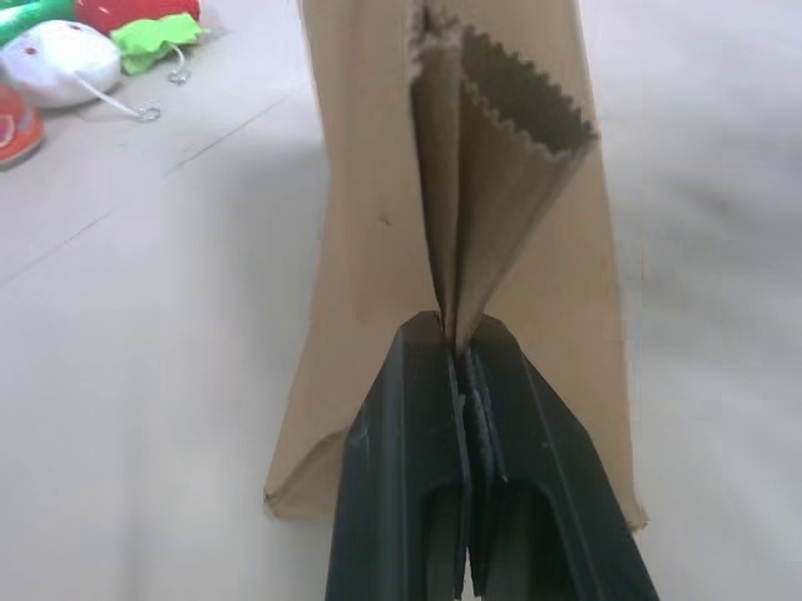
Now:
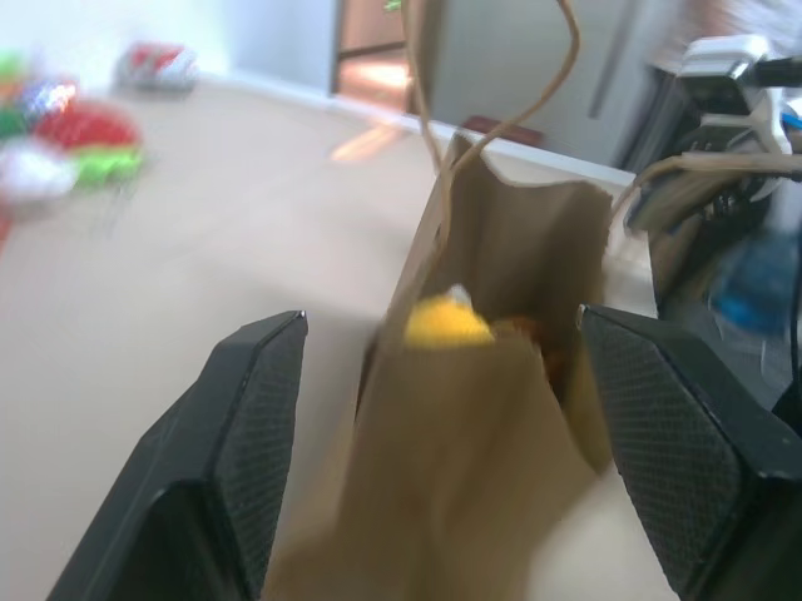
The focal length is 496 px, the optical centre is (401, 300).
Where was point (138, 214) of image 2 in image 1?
[195, 98]
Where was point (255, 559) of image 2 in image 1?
on the gripper
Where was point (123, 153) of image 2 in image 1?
[178, 21]
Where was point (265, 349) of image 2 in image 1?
on the gripper
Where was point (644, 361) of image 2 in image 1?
on the gripper
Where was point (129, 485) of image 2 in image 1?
on the gripper
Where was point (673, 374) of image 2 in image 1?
on the gripper
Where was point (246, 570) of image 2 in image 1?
on the gripper
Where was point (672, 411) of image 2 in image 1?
on the gripper
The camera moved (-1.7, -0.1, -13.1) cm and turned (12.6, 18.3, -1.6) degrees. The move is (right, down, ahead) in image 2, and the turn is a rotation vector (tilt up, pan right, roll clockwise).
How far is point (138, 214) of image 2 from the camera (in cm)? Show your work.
Match in image 1: (195, 98)
Lens distortion: small
Corrected for the turn = (195, 98) rotated by (-12.6, -18.3, 1.6) degrees = (3, 181)
Disparity in x = 3 - 138 = -135 px
Pixels from centre = 3 - 401 = -398 px
Depth = (focal length * move right - pixels from centre * move ahead) / disparity = (496 * (-1.7) - (-398) * (-13.1)) / (-135) = (-843.2 - 5213.8) / (-135) = -6057 / (-135) = 44.9 cm
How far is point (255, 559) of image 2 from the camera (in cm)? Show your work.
Match in image 1: it moves with the camera, so can't triangulate
Depth by eye ≈ 6.6 cm
